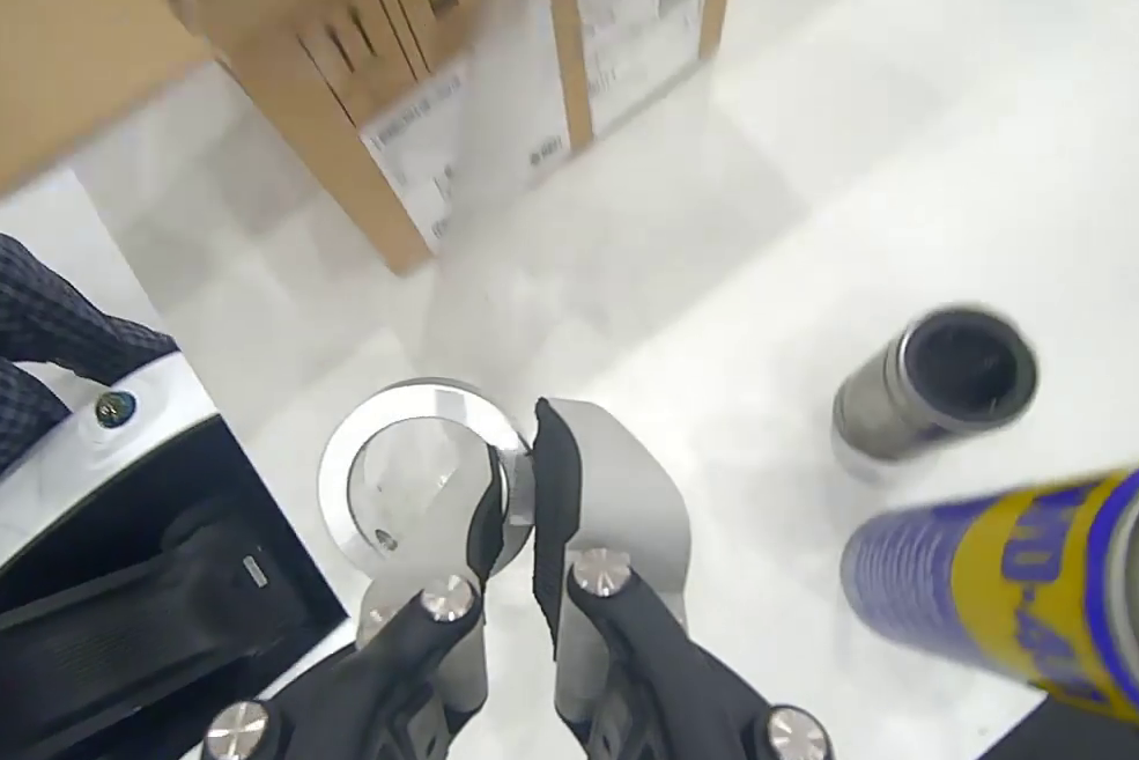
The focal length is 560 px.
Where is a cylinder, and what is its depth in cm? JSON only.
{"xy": [958, 373], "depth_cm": 21.2}
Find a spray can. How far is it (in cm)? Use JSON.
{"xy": [1081, 619], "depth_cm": 11.4}
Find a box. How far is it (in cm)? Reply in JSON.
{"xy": [23, 4], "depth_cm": 18.4}
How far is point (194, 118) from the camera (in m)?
0.38
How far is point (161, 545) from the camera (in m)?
0.74
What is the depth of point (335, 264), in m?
0.34
